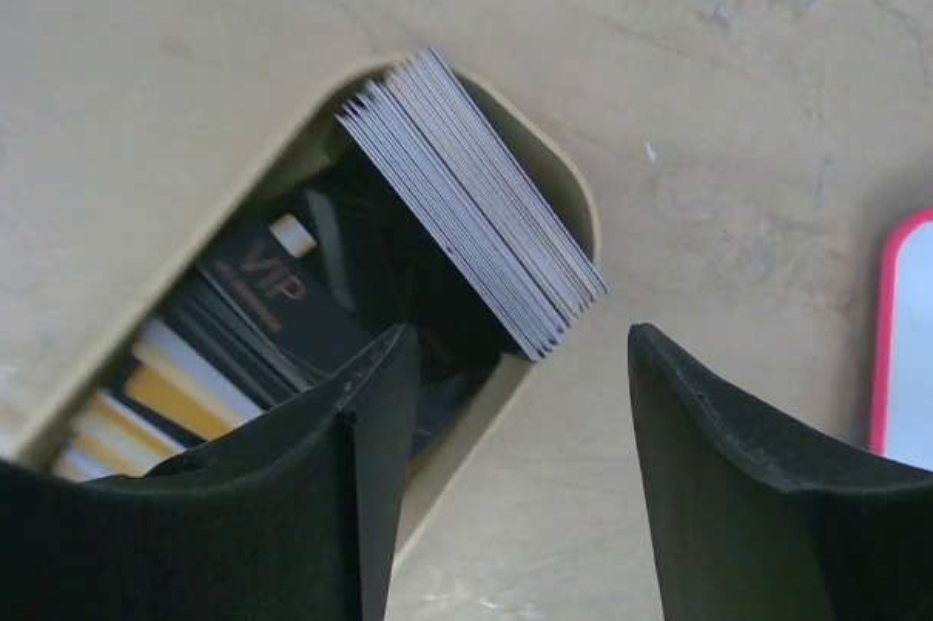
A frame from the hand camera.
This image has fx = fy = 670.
How far ahead, along the approach direction, is the tan tray @ (x=310, y=145) from the gripper fingers? Answer in a sentence. -> The gripper's remaining advance to be level with the tan tray @ (x=310, y=145) is 8.5 cm.
What's the lateral misalignment of the tan tray @ (x=310, y=145) relative to the jaws? Answer in a sentence. -> To line the gripper up with the tan tray @ (x=310, y=145), it needs to move 6.9 cm to the left.
